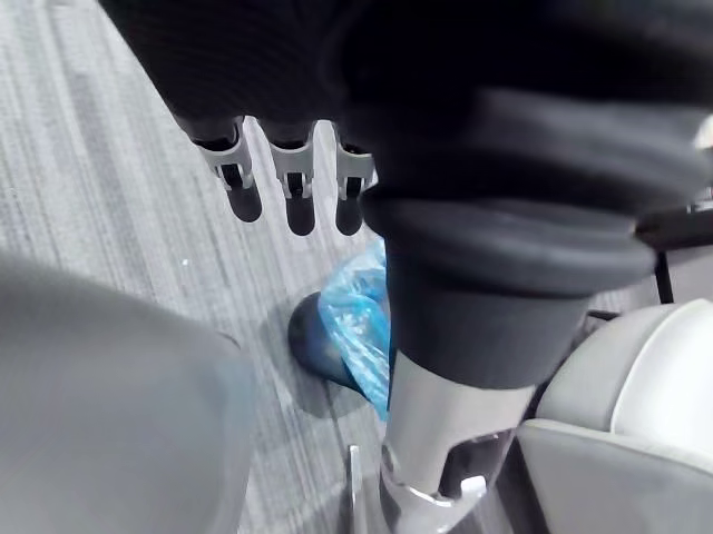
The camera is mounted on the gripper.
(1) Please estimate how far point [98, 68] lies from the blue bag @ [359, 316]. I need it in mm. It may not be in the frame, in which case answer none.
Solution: 582 mm
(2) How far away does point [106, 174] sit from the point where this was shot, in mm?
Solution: 522 mm
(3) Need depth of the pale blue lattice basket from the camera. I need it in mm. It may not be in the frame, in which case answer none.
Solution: none
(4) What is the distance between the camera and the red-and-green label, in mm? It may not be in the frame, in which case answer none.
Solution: none
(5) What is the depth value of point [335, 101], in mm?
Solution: 63 mm
